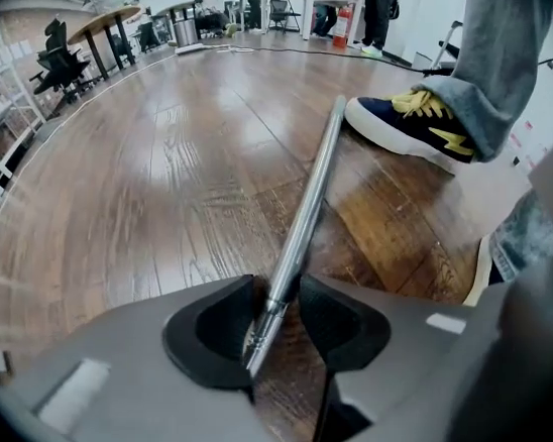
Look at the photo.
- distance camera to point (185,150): 16.4 centimeters
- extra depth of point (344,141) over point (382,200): 4.5 centimeters
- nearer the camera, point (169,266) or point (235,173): point (169,266)
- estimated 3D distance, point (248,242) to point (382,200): 15.3 centimeters
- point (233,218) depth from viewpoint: 13.8 centimeters
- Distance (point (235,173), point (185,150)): 8.2 centimeters
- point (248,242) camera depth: 13.1 centimeters
